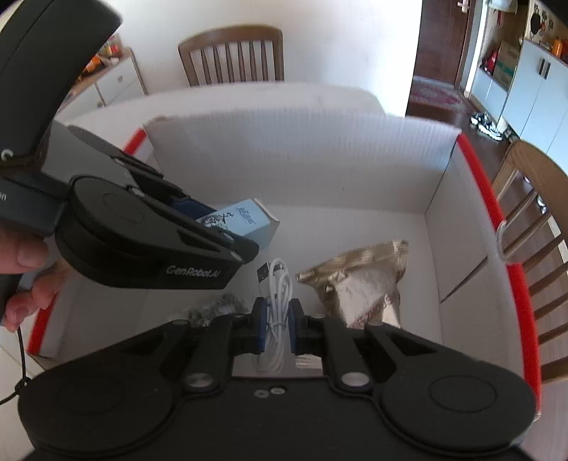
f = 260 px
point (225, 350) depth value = 7.0 centimetres.
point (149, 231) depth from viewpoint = 8.3 centimetres.
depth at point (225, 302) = 18.6 centimetres.
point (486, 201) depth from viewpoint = 12.9 centimetres.
